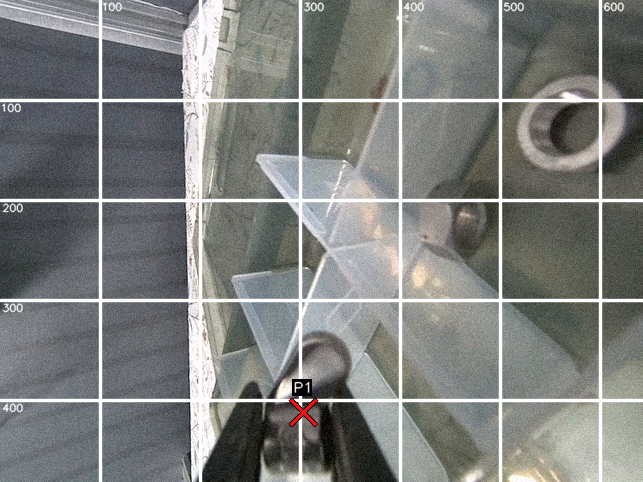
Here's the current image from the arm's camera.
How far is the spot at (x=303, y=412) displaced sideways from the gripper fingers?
Right by 0.3 cm.

